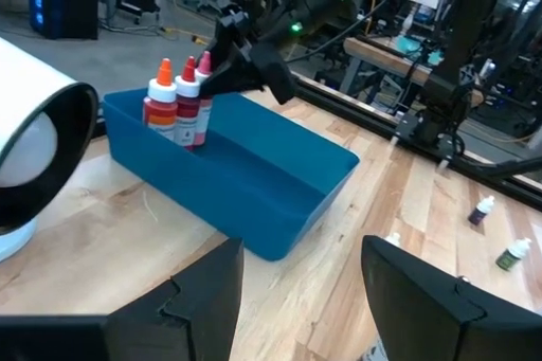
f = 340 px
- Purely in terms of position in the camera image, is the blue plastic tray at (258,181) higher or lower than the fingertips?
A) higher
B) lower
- A) higher
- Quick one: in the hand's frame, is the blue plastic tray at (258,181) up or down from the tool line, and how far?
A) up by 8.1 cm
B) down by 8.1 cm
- B) down by 8.1 cm
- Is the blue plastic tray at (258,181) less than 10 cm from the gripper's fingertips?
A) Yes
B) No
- B) No
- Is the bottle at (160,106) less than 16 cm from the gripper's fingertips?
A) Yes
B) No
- B) No
